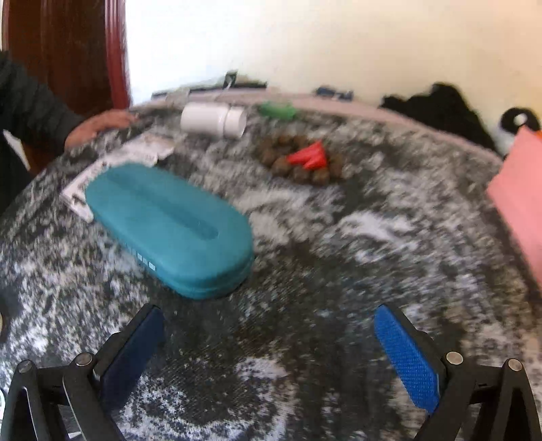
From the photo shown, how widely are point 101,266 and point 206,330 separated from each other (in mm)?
95

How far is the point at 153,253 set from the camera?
0.118 metres

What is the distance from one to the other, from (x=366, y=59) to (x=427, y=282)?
59.7 cm

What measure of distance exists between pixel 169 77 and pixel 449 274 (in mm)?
820

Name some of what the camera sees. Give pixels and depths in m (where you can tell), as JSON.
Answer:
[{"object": "white bottle", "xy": [213, 119], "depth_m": 0.270}, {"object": "bead bracelet", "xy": [301, 174]}, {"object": "teal case", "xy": [169, 229], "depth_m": 0.124}]

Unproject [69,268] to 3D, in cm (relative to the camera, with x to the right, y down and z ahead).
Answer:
(-15.5, 3.2, 13.5)

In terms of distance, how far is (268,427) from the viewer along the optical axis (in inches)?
3.29

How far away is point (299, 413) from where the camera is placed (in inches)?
3.53

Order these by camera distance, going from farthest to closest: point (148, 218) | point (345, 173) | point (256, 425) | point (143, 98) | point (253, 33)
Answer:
point (143, 98) > point (253, 33) > point (345, 173) > point (148, 218) > point (256, 425)

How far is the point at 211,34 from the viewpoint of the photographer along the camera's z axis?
0.495 meters

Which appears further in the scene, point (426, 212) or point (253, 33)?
point (253, 33)

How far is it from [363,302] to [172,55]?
0.790m

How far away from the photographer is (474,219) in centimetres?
20.7

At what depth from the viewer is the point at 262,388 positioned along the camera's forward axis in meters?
0.099

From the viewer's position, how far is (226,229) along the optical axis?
0.133 meters

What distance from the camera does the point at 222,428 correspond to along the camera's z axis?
8.2 cm

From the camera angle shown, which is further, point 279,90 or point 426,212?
point 279,90

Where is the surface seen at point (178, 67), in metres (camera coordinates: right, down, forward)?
(-0.285, -0.491, 0.574)
